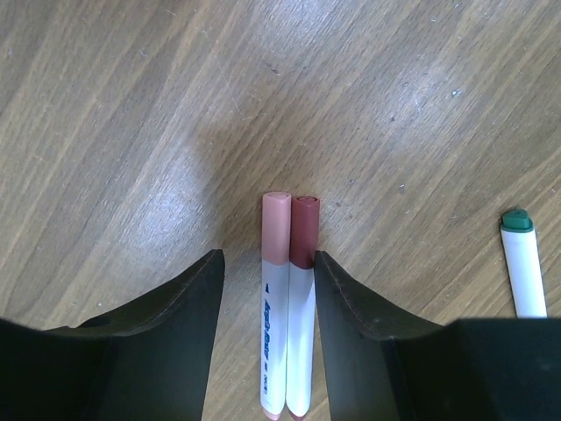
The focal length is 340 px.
> The pink cap at pixel (x=275, y=234): how long?
~3.2 cm
> In the real world, how wide is the pink cap at pixel (x=275, y=234)?
~1.2 cm
> I want to know how far the dark-red-capped marker is from the camera.
~14.7 cm
